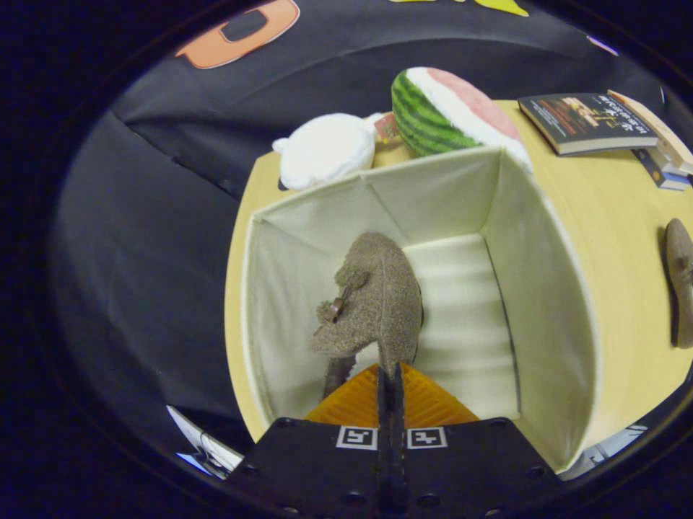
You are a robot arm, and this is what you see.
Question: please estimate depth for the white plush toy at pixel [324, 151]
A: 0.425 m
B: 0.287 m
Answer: B

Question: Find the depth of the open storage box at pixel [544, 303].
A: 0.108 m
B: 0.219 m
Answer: A

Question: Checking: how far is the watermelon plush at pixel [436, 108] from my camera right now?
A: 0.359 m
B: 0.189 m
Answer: B

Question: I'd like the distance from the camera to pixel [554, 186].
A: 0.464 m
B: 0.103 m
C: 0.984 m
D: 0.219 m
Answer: D

